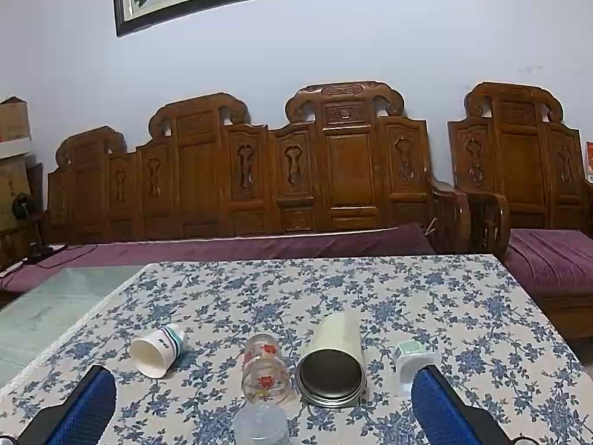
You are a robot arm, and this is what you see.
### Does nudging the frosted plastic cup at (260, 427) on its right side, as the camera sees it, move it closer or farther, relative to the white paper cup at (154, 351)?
Closer.

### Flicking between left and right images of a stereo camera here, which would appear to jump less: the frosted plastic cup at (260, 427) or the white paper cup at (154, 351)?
The white paper cup.

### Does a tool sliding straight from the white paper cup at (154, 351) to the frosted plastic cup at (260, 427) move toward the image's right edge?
Yes.

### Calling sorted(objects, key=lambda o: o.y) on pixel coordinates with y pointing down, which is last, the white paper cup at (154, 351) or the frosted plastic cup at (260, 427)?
The frosted plastic cup.

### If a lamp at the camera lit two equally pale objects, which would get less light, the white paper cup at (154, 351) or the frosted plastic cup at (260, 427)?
The white paper cup.

